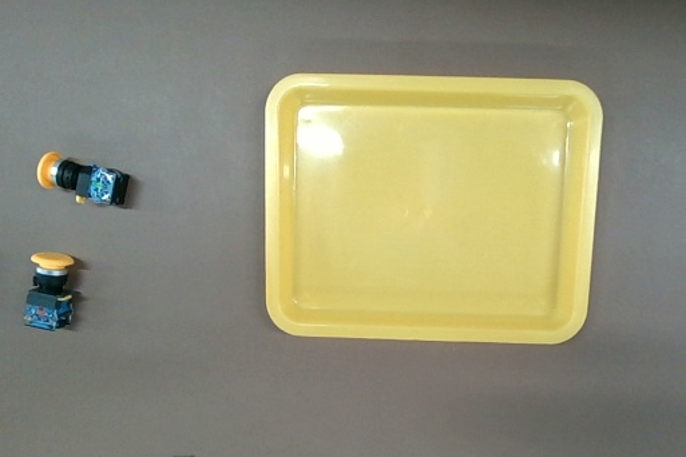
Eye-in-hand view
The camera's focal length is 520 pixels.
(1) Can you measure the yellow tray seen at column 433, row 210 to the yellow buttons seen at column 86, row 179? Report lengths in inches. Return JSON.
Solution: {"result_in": 14.2}
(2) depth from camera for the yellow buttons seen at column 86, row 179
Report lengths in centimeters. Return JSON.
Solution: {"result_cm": 53.0}
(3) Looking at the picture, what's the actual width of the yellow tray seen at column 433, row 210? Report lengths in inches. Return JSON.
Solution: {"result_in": 13.2}
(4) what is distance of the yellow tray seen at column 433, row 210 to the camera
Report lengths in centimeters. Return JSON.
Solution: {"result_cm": 55.0}
